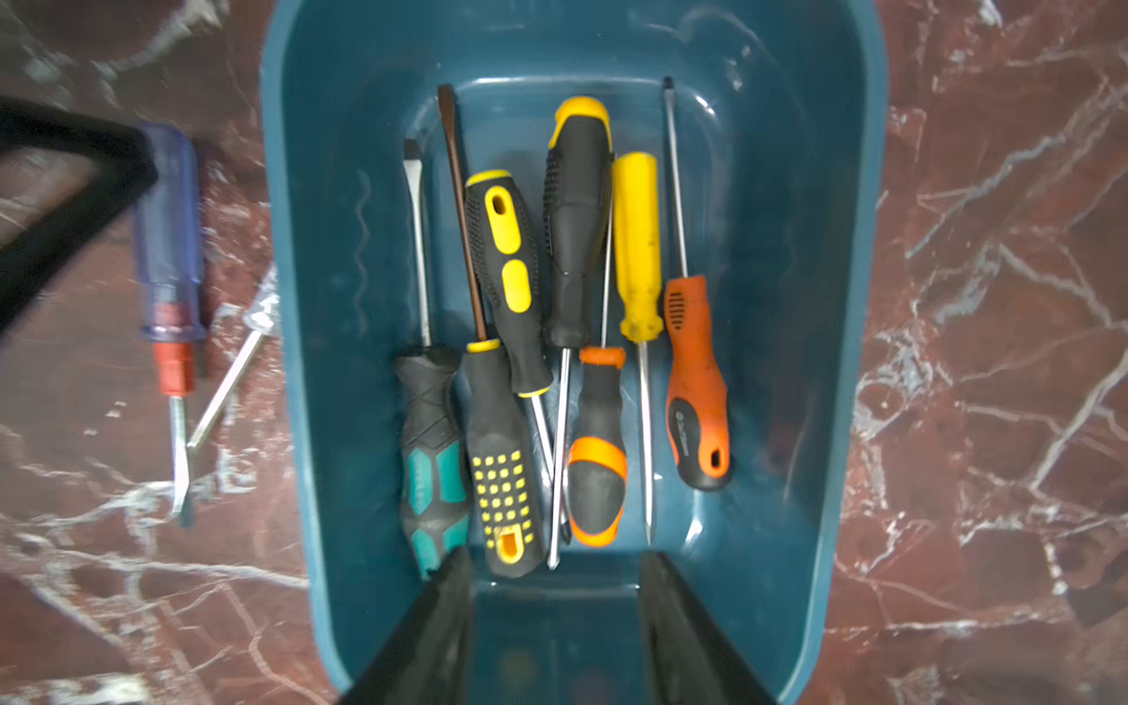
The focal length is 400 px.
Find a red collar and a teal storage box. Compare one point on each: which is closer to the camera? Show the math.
Red collar: pixel (174, 366), depth ≈ 17.0 cm
Teal storage box: pixel (292, 305), depth ≈ 11.3 cm
Comparison: 11.3 < 17.0
Closer to the camera: teal storage box
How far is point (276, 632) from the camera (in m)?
0.207
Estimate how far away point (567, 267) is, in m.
0.154
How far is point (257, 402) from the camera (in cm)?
18.7
